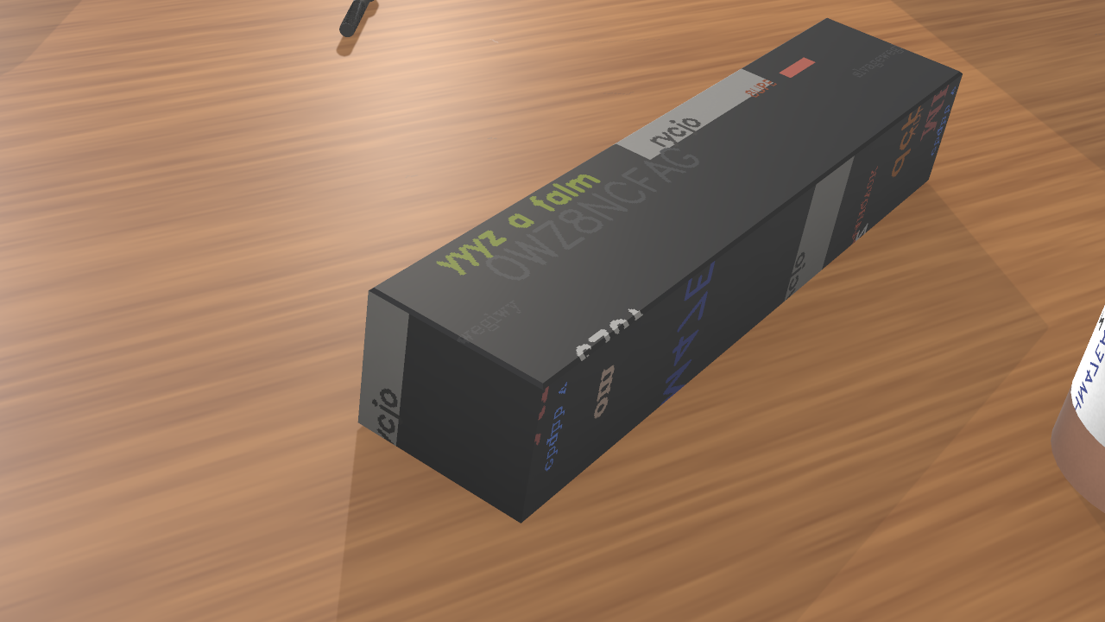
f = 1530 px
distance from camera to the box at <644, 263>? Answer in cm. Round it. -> 34 cm.
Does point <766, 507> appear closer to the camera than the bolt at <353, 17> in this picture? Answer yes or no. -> Yes.
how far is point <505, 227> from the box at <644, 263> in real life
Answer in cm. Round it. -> 3 cm.
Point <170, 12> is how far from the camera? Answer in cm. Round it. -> 49 cm.
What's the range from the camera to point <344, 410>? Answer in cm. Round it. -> 34 cm.
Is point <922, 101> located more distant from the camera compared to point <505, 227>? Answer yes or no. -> Yes.
